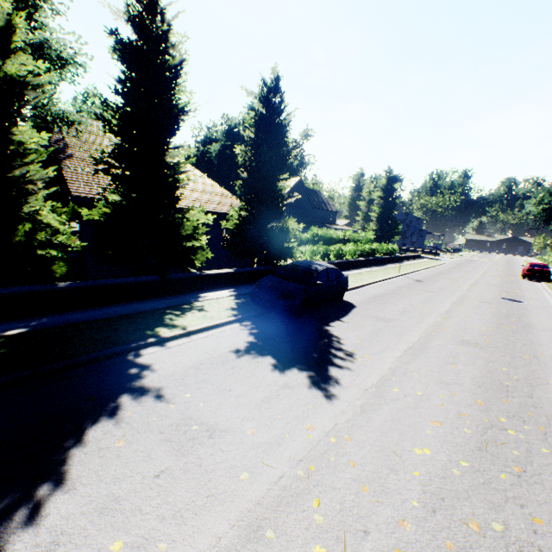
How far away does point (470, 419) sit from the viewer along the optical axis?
4797mm

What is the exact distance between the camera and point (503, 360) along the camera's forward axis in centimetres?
736

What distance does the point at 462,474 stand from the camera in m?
3.65

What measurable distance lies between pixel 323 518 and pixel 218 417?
199 cm

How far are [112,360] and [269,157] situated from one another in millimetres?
12051

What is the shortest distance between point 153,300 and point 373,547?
8.78m

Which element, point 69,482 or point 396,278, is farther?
point 396,278

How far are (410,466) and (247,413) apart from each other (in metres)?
2.41

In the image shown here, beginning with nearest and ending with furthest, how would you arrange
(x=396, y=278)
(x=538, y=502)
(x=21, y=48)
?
(x=538, y=502) → (x=21, y=48) → (x=396, y=278)

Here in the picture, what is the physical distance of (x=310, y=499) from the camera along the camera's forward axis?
10.3ft

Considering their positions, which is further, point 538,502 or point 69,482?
point 538,502

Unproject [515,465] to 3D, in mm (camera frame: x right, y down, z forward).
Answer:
(3372, 2667, 3889)

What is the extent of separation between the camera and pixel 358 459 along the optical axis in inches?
148

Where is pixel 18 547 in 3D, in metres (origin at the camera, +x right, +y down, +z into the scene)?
(-2.30, 2.42, 2.46)

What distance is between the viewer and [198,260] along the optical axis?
11570mm

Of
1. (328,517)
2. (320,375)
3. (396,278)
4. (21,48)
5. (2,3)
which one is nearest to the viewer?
(328,517)

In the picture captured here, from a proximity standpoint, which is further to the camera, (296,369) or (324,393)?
(296,369)

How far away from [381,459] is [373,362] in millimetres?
2977

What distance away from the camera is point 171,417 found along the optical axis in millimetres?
4207

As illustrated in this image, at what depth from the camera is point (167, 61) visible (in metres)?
9.66

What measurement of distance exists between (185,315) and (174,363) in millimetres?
2734

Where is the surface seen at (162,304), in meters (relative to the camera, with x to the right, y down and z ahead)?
(-3.77, 0.96, 9.17)

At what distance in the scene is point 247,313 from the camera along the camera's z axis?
9.05 metres
